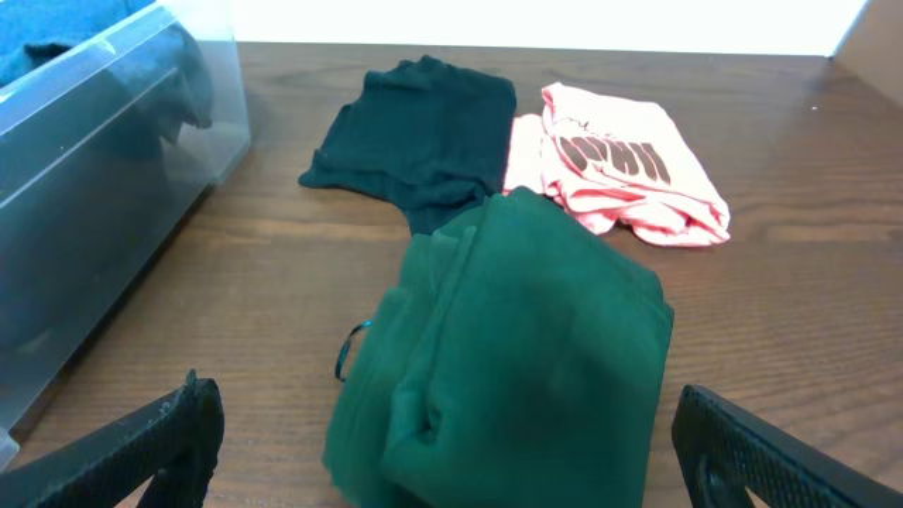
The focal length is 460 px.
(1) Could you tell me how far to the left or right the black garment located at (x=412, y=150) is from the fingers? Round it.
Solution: Left by 3 centimetres
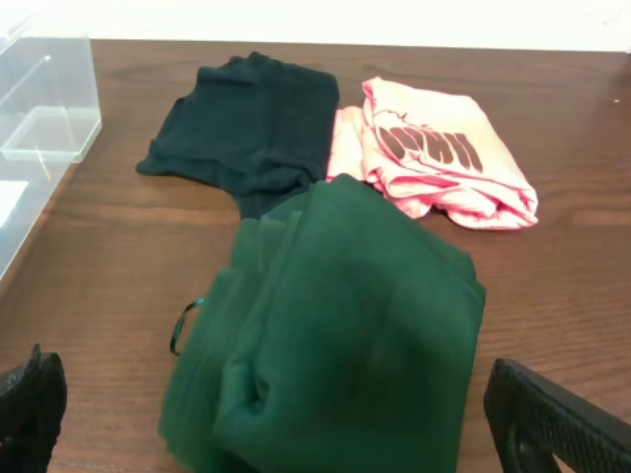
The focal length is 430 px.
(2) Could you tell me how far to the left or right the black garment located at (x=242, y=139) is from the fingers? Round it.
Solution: Left by 3 centimetres
